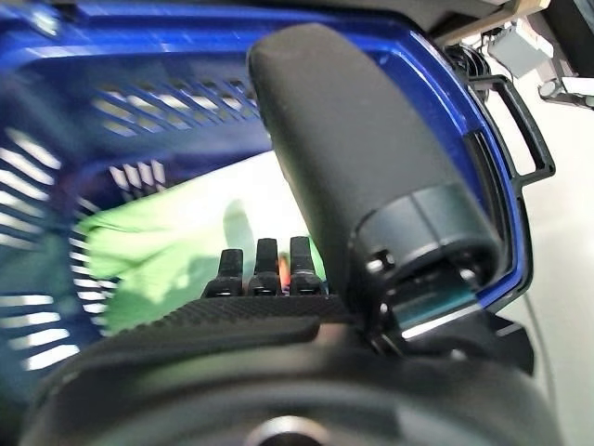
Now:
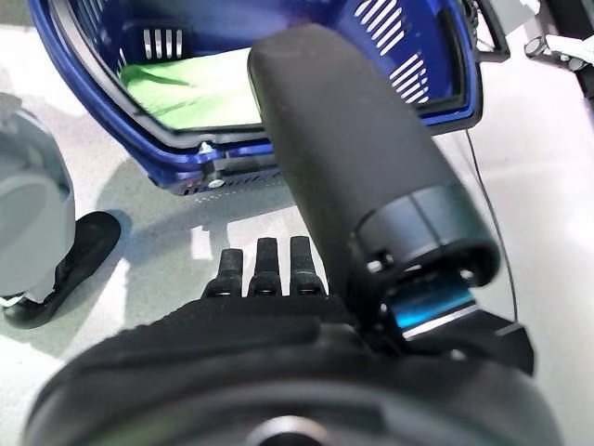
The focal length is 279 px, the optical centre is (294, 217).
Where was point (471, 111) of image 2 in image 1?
[519, 277]
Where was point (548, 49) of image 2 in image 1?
[565, 91]
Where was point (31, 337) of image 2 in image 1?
out of view
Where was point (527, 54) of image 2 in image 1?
[542, 96]
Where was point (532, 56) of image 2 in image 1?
[548, 98]
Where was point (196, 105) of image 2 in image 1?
[178, 252]
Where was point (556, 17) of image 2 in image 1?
[567, 52]
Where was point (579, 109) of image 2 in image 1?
out of view
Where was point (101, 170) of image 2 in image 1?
hidden
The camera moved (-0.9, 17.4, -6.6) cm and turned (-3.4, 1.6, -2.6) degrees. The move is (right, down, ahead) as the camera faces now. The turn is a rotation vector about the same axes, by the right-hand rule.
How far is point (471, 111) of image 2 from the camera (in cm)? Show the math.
Same point in image 1: (519, 277)
Lens distortion: small
With the camera's turn undone = (519, 277) rotated by (3.4, -1.6, 2.6) degrees = (501, 268)
Parallax in y = 268 - 111 = 157 px
Pixels from centre = 268 - 217 = 51 px
Depth = (focal length * move down - pixels from centre * move ahead) / parallax = (279 * 17.4 - 51 * (-6.6)) / 157 = (4854.6 - (-336.6)) / 157 = 5191.2 / 157 = 33.1 cm
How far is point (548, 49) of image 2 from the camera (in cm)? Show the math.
Same point in image 1: (565, 91)
Lens distortion: small
With the camera's turn undone = (565, 91) rotated by (3.4, -1.6, 2.6) degrees = (563, 87)
Parallax in y = 87 - 49 = 38 px
Pixels from centre = 87 - 217 = -130 px
Depth = (focal length * move down - pixels from centre * move ahead) / parallax = (279 * 17.4 - (-130) * (-6.6)) / 38 = (4854.6 - 858) / 38 = 3996.6 / 38 = 105.2 cm
